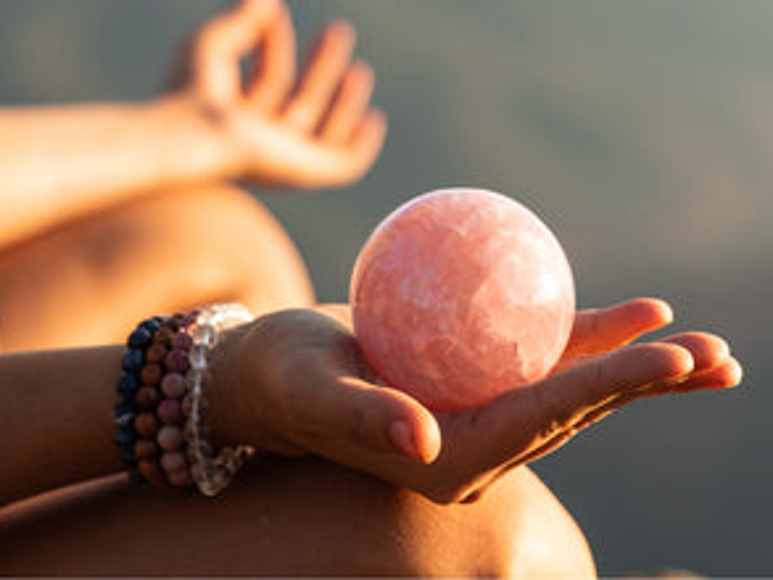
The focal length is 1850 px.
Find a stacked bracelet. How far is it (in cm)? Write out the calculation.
Position in the image: (175, 402)
Edges: (172, 486), (178, 315)
Apparent span = sqrt((178 - 172)^2 + (486 - 315)^2) = 171 px
Physical span: about 5.8 cm
Distance from the camera = focal length * physical span / apparent span = 1850 * 5.8 / 171 = 62.7 cm
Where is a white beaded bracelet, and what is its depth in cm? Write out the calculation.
Position in the image: (196, 404)
Edges: (209, 494), (215, 304)
Apparent span = sqrt((215 - 209)^2 + (494 - 304)^2) = 190 px
Physical span: about 6.5 cm
Distance from the camera = focal length * physical span / apparent span = 1850 * 6.5 / 190 = 63.3 cm
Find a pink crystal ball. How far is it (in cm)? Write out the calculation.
Position in the image: (463, 299)
Edges: (354, 325), (568, 272)
Apparent span = sqrt((568 - 354)^2 + (325 - 272)^2) = 220 px
Physical span: about 7.4 cm
Distance from the camera = focal length * physical span / apparent span = 1850 * 7.4 / 220 = 62.2 cm
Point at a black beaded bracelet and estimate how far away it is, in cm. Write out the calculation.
Position in the image: (130, 394)
Edges: (130, 478), (141, 322)
Apparent span = sqrt((141 - 130)^2 + (478 - 322)^2) = 156 px
Physical span: about 5.3 cm
Distance from the camera = focal length * physical span / apparent span = 1850 * 5.3 / 156 = 62.9 cm
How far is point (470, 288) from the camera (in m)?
0.617
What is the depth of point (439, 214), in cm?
63.1
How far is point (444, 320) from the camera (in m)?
0.615
